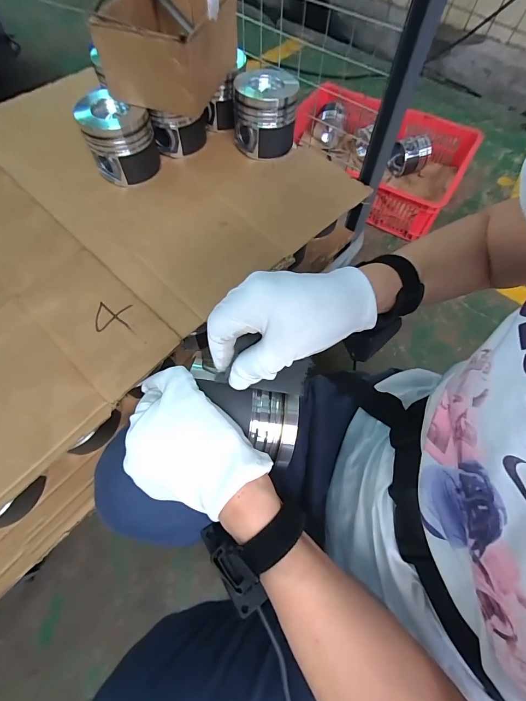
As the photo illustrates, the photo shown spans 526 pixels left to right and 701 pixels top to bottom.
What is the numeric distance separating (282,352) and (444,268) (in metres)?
0.189

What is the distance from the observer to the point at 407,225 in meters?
1.039

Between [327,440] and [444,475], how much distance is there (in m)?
0.140

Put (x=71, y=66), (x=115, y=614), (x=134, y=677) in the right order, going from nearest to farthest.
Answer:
1. (x=134, y=677)
2. (x=115, y=614)
3. (x=71, y=66)

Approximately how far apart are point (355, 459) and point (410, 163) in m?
1.226

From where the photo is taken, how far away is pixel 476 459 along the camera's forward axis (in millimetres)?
193

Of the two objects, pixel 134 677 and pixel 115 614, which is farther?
pixel 115 614

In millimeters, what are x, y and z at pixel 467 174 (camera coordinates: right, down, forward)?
(757, -651, 1201)

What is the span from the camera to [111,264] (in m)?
0.482

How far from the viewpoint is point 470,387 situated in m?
0.213

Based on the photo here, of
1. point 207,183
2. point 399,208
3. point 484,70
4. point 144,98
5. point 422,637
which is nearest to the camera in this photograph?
point 422,637

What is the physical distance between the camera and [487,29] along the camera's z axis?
55.18 inches

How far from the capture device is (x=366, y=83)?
1494mm

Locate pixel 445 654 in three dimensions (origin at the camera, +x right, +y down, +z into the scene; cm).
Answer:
(13.9, 23.3, 24.3)

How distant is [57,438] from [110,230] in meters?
0.332

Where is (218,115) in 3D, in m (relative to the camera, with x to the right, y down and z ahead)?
(-0.086, -0.453, 0.615)

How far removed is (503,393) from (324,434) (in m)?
0.209

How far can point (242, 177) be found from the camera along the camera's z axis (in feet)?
1.879

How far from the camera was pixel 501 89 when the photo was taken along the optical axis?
1.482 metres

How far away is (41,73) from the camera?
1.162 m

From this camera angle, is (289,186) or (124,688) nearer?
(124,688)

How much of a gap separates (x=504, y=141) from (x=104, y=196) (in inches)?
60.09
